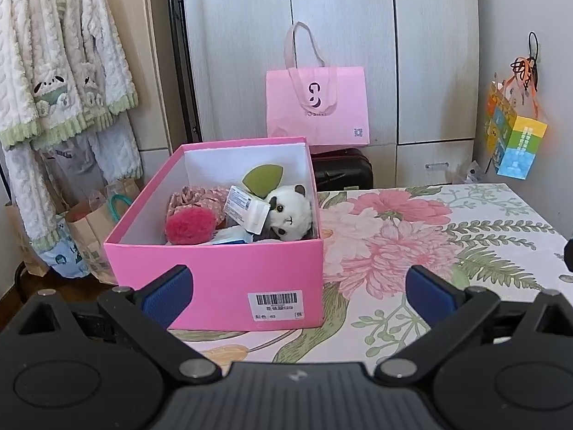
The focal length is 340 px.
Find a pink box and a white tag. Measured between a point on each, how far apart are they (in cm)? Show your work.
Pink box: pixel (229, 275), depth ~ 28.7 cm
White tag: pixel (285, 304), depth ~ 30.5 cm
Gap in the image plane ~ 5.8 cm
Depth gap = 30.5 - 28.7 = 1.8 cm
Distance = sqrt(gap in the image plane**2 + depth gap**2) = sqrt(5.8**2 + 1.8**2) = 6.1 cm
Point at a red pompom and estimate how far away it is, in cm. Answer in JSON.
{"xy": [190, 225], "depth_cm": 39.0}
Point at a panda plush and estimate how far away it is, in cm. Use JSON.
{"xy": [290, 209], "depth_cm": 42.9}
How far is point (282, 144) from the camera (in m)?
0.530
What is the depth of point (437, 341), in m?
0.067
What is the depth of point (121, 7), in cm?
103.9
